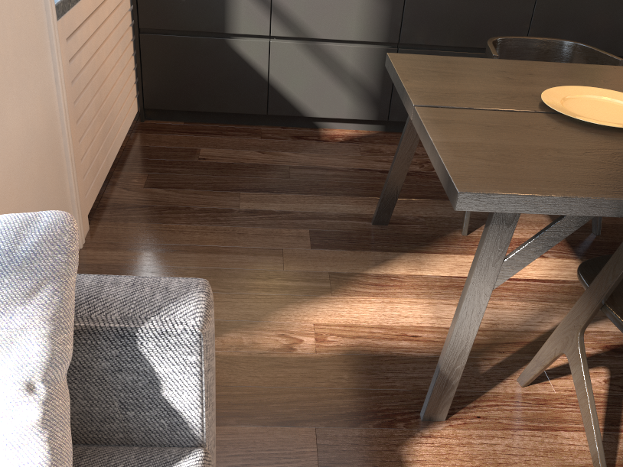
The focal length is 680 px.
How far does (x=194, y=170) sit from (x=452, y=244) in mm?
1200

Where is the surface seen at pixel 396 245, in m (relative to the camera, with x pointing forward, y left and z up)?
(2.60, -0.33, -0.05)

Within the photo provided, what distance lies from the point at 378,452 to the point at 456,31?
7.64ft

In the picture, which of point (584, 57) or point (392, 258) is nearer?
point (392, 258)

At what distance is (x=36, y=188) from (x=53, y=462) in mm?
1202

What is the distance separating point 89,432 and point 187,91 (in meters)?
2.55

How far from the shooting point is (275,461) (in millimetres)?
1637

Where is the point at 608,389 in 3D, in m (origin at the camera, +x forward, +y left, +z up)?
(1.96, -0.87, -0.46)

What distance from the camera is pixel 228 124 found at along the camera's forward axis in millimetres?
3557

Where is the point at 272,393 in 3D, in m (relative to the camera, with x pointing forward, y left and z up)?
(1.84, 0.11, -0.44)

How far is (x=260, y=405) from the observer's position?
1.80 m

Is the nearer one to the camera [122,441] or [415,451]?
[122,441]

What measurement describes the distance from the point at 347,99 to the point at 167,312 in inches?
102

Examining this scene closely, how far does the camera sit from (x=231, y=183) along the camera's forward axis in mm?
2966

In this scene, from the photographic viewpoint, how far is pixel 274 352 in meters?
1.99

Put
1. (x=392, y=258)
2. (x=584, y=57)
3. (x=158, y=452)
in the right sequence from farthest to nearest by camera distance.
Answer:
1. (x=584, y=57)
2. (x=392, y=258)
3. (x=158, y=452)

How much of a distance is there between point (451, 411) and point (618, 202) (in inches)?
28.0

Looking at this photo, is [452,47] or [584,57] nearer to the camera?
[584,57]

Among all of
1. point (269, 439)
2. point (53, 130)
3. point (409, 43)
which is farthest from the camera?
point (409, 43)

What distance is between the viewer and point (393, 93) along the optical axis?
3.50m

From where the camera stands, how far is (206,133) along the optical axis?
3435 millimetres

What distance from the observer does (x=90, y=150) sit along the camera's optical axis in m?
2.54

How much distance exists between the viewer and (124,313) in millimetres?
1055
